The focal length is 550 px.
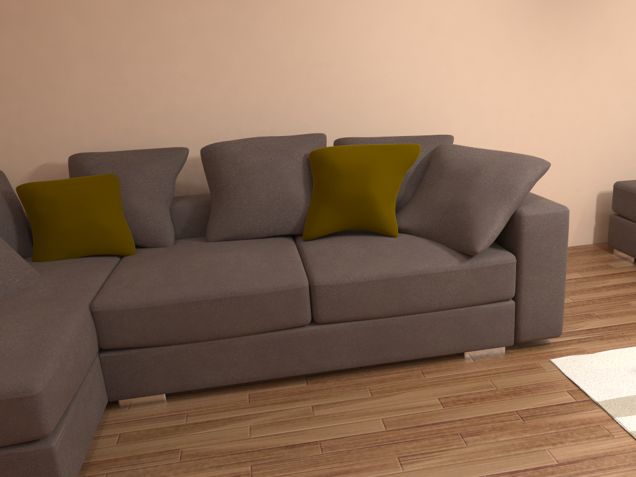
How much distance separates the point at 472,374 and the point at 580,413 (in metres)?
0.51

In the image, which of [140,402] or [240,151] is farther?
[240,151]

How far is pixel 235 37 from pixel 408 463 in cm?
276

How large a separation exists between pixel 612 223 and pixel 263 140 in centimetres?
264

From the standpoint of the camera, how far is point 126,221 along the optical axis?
3.21 meters

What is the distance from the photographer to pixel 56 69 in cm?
348

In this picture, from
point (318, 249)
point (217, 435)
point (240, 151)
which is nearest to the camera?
point (217, 435)

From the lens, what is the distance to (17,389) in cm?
185

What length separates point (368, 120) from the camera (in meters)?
3.84

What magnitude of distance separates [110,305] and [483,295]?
5.76 ft

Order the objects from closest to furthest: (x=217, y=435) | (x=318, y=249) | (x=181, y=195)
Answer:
(x=217, y=435)
(x=318, y=249)
(x=181, y=195)

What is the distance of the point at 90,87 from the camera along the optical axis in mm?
3541

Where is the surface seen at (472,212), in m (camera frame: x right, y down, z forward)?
(0.76, -0.13, 2.70)

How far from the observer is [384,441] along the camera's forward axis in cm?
226

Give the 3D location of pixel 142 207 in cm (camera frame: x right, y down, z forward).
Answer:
(-102, -18, 320)

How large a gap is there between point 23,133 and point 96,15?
2.92 feet

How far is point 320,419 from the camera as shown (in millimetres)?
2431

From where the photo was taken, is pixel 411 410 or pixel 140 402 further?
pixel 140 402

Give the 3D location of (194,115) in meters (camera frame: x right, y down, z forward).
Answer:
(-0.82, -0.82, 3.68)

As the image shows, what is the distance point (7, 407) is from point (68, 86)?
7.68ft

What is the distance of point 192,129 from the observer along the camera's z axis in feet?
12.1

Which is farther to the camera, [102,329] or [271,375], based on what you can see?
[271,375]

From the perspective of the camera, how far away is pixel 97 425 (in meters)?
2.40
